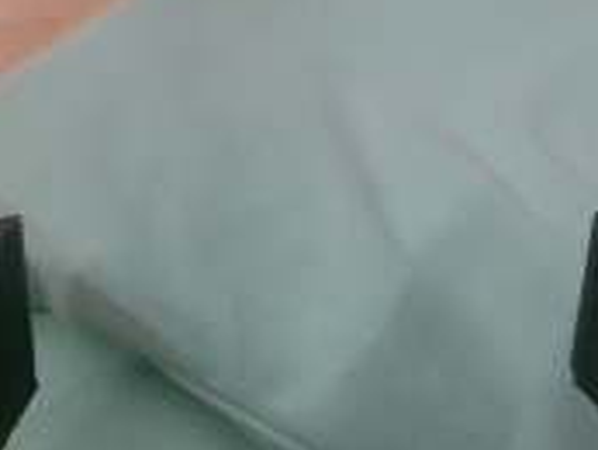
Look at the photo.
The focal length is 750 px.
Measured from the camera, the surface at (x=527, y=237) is 11.8 cm away.
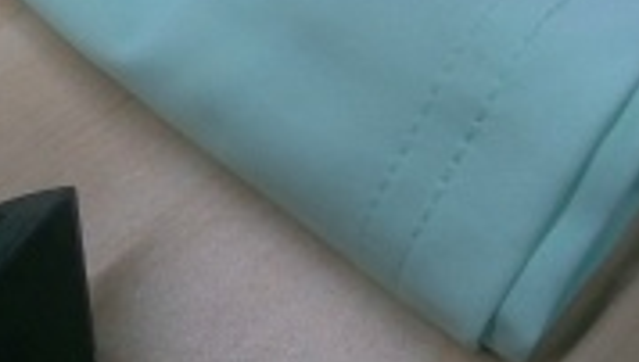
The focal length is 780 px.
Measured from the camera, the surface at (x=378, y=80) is 9.1 cm away.
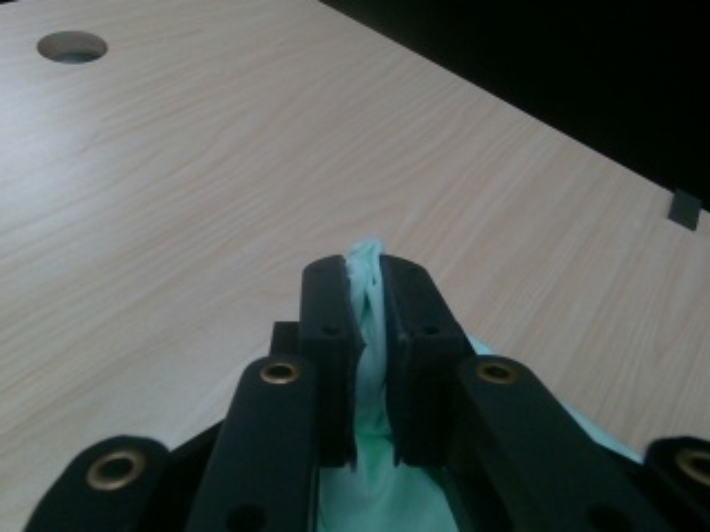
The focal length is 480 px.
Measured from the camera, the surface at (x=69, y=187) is 26.3 cm away.
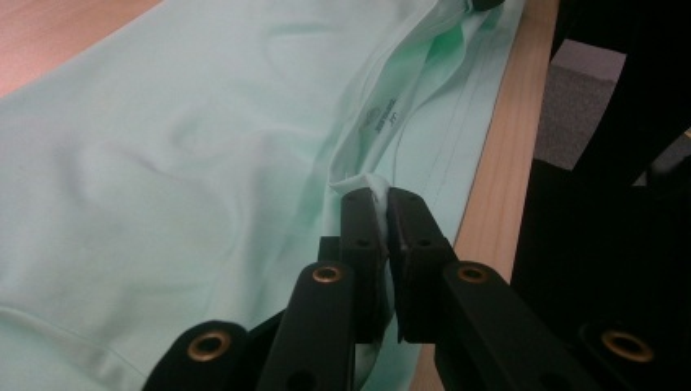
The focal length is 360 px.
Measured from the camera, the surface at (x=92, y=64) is 18.3 cm away.
